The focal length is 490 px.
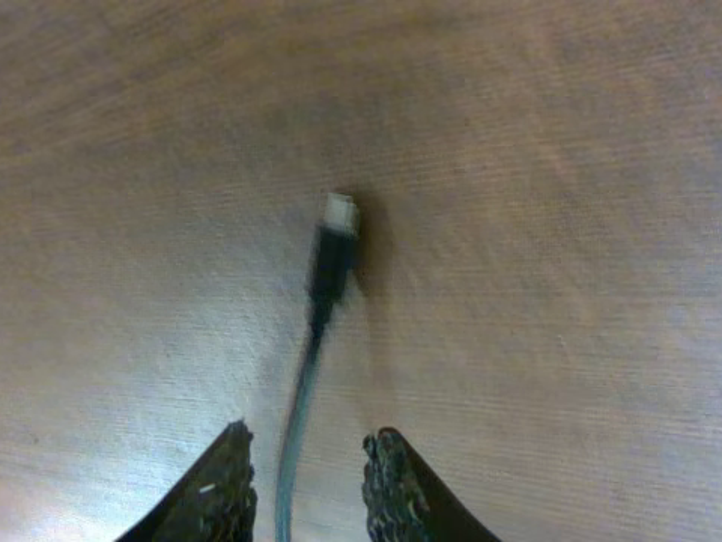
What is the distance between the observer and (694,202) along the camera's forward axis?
0.10m

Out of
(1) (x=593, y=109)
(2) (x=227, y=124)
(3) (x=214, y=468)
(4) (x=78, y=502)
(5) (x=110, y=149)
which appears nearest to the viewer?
(3) (x=214, y=468)

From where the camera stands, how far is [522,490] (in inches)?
5.13

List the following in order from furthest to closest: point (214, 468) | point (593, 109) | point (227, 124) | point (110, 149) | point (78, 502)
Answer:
point (78, 502) → point (110, 149) → point (227, 124) → point (593, 109) → point (214, 468)

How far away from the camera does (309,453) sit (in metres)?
0.16

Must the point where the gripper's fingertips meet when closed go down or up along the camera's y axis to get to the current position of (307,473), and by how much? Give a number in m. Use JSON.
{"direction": "down", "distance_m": 0.033}

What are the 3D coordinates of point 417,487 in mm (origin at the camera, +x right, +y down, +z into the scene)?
(8, 30, 68)

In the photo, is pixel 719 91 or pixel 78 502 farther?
pixel 78 502

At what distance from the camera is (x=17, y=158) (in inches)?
6.72

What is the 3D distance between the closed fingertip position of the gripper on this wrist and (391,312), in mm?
44

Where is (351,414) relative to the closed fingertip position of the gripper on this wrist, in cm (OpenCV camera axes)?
(0.6, 0.8, 5.1)

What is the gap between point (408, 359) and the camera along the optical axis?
0.13m

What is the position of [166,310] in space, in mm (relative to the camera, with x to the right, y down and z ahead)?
(-68, 14, 164)

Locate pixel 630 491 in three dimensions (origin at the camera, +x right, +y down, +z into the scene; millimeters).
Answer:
(62, 51, 118)

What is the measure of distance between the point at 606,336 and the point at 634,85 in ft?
0.17

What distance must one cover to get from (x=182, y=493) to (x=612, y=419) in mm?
95

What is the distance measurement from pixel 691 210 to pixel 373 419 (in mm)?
92

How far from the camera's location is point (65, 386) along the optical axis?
0.688 ft

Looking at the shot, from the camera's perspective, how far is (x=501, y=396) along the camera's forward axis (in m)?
0.12

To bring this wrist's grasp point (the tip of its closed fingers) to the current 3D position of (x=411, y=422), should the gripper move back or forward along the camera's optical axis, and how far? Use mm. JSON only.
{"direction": "forward", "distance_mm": 43}

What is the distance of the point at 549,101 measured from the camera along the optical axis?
9.8 cm

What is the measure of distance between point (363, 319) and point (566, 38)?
0.08 meters

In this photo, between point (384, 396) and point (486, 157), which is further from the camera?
point (384, 396)

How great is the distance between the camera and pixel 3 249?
194 millimetres

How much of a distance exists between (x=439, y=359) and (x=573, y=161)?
56 millimetres

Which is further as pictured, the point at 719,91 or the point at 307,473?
the point at 307,473
